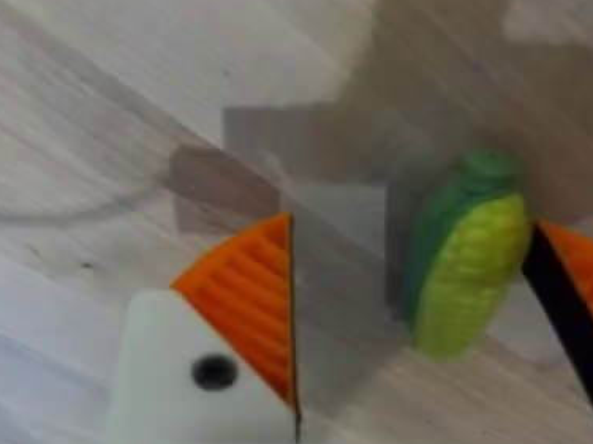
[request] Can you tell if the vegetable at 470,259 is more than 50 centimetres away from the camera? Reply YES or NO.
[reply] NO.
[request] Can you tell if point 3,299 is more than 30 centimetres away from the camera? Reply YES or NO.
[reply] NO.
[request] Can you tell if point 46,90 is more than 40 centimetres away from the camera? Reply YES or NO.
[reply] NO.
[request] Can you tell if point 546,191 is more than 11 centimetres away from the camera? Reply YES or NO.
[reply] YES.
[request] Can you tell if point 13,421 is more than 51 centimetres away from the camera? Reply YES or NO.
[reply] NO.
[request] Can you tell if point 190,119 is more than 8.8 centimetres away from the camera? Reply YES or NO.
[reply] YES.
